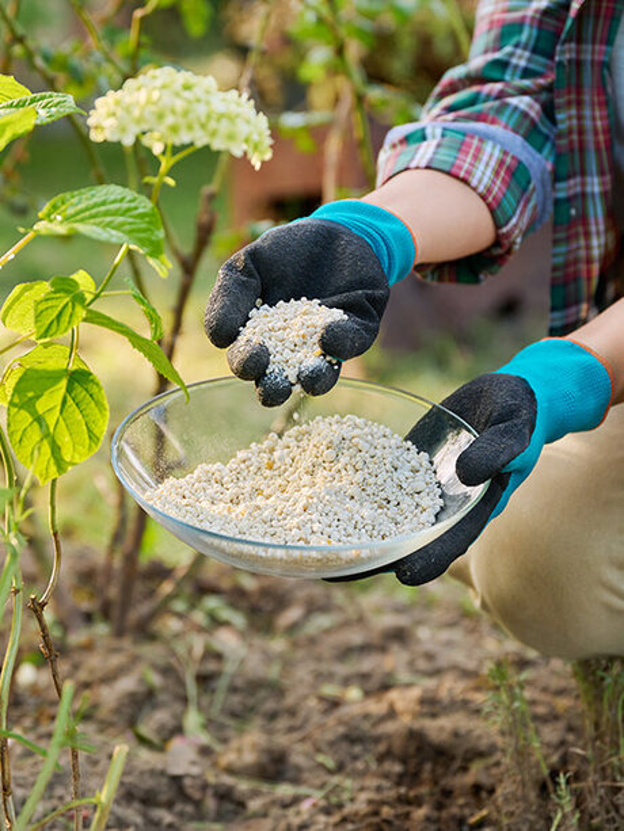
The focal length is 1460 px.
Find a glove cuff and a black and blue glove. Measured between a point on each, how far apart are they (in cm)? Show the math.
Glove cuff: at (564, 385), depth ≈ 110.1 cm
Black and blue glove: at (513, 435), depth ≈ 103.1 cm
Difference in the image plane ≈ 6.1 cm
Depth difference = 110.1 − 103.1 = 7.0 cm
Straight-line distance = √(difference in the image plane² + depth difference²) = √(6.1² + 7.0²) = 9.3 cm
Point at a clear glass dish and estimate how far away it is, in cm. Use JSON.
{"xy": [247, 423], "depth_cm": 114.8}
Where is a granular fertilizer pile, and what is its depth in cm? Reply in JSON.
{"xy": [312, 485], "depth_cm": 104.4}
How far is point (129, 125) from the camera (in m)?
0.895
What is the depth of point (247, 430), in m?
1.145
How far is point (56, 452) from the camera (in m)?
0.877
